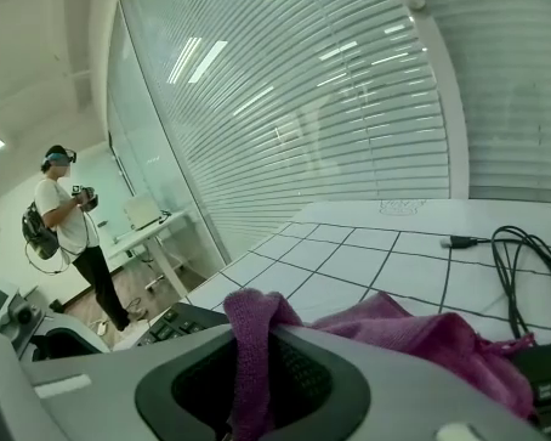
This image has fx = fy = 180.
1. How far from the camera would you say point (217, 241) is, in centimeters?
111.0
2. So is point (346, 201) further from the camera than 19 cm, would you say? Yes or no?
yes
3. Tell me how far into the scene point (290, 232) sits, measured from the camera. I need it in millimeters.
360
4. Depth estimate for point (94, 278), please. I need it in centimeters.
108.2
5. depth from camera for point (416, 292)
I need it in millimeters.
145
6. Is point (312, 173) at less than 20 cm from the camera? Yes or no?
no
